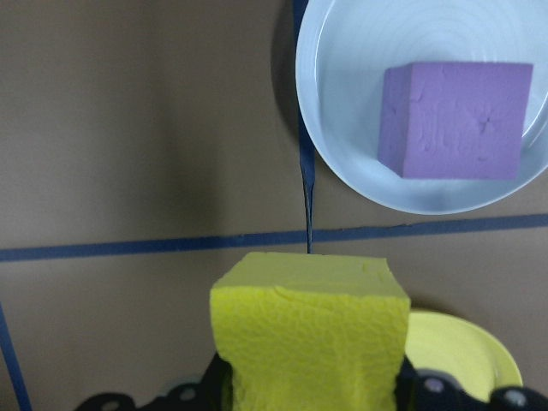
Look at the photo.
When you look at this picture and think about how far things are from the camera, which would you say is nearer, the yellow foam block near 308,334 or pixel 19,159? The yellow foam block near 308,334.
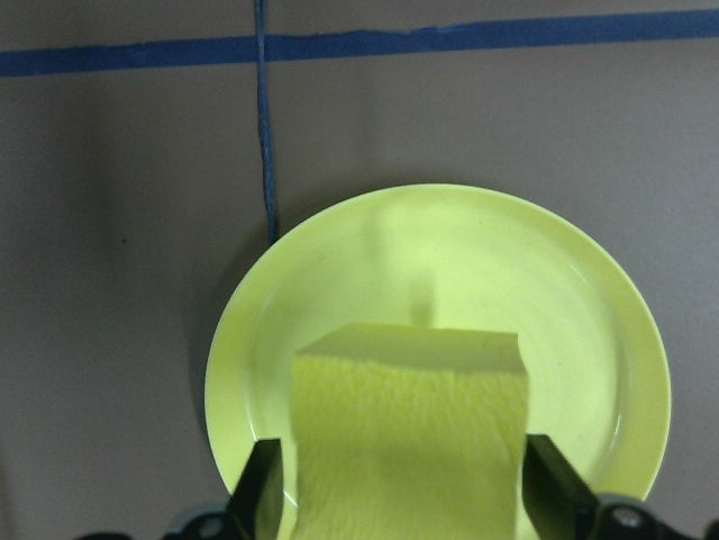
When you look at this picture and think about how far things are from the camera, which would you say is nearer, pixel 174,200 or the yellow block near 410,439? The yellow block near 410,439.
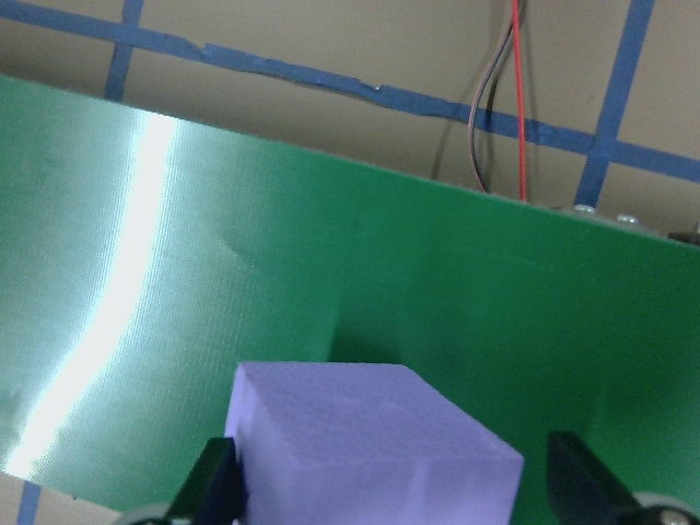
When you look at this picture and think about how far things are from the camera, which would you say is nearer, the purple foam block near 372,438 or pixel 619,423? The purple foam block near 372,438.
